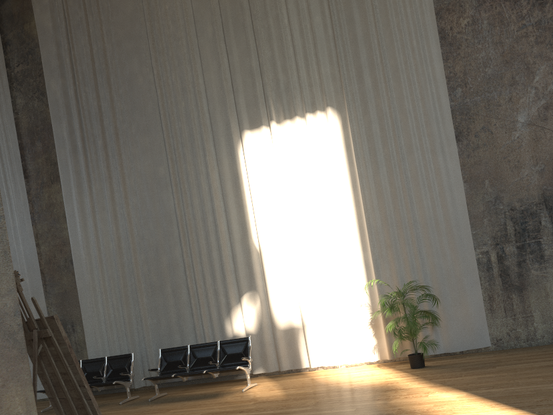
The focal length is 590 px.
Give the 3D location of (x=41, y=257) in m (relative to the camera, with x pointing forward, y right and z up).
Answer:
(12.54, -5.02, -1.08)

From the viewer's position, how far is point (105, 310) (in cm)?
1159

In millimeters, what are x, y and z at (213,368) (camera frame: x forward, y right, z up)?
(9722, -1084, -2730)

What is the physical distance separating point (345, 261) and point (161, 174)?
3979mm

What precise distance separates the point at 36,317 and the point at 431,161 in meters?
8.61

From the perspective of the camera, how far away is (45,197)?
12602 millimetres

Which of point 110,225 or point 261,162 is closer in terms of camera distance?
point 261,162

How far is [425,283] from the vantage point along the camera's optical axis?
9455 millimetres

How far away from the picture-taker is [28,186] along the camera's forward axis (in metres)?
12.8

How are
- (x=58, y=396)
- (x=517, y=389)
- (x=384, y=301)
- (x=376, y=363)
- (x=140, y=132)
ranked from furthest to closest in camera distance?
(x=140, y=132) > (x=376, y=363) > (x=384, y=301) > (x=517, y=389) > (x=58, y=396)

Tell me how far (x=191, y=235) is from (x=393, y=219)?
12.4 ft

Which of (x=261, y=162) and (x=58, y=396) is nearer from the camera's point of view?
(x=58, y=396)

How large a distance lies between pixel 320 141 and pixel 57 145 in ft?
18.4

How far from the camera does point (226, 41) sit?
1108 cm

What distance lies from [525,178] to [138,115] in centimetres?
706

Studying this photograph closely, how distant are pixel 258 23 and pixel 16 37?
5.68m

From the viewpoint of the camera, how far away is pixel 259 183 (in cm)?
1068

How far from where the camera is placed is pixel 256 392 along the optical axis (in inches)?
346

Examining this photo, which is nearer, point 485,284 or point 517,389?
point 517,389

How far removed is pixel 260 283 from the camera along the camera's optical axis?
10.5 metres

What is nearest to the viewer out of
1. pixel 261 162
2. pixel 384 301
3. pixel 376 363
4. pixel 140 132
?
pixel 384 301

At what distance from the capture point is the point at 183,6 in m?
11.5

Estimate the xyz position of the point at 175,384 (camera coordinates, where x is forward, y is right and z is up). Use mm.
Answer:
(9812, -1758, -3041)
